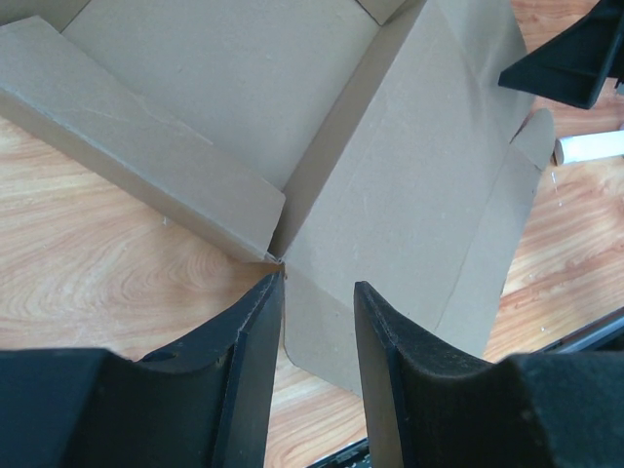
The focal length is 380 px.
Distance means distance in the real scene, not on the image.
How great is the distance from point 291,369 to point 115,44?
0.262 metres

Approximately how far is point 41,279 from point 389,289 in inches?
9.25

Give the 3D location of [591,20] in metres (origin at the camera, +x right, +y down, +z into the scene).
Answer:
(0.196, -0.155, 0.270)

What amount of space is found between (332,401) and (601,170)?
1.468 ft

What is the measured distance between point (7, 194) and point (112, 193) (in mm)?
56

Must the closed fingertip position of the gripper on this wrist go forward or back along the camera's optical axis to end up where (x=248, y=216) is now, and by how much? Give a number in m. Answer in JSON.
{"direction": "forward", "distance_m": 0.078}

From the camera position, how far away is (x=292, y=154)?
0.997ft

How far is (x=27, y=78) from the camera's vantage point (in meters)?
0.187

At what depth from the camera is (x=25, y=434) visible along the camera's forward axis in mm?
30

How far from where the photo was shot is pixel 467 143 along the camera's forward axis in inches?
13.93

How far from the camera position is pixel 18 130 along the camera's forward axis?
0.756 feet

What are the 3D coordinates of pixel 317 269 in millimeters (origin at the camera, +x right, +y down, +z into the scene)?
(0, 21, 248)

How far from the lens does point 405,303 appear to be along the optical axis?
0.313 meters

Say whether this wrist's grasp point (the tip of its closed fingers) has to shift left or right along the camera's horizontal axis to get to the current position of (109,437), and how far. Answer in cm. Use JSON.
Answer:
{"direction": "left", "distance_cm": 1.9}

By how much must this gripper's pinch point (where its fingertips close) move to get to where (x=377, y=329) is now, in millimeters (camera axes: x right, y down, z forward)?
(15, 4, -56)

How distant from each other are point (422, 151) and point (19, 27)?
0.273 metres

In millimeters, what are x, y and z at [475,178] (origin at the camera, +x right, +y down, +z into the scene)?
(154, -57, 372)

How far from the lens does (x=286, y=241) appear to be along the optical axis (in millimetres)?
240

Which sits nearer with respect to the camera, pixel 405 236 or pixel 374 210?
pixel 374 210

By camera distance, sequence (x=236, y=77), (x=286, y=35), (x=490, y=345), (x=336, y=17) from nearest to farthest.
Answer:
(x=236, y=77) < (x=286, y=35) < (x=336, y=17) < (x=490, y=345)

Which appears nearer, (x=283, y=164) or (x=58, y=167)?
(x=58, y=167)

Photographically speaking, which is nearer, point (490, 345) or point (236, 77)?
point (236, 77)

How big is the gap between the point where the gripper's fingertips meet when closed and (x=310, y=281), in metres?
0.094

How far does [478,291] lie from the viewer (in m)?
0.374

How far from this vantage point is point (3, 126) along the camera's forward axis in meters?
0.227

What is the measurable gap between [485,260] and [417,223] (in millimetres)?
114

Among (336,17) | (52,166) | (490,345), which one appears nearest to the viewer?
(52,166)
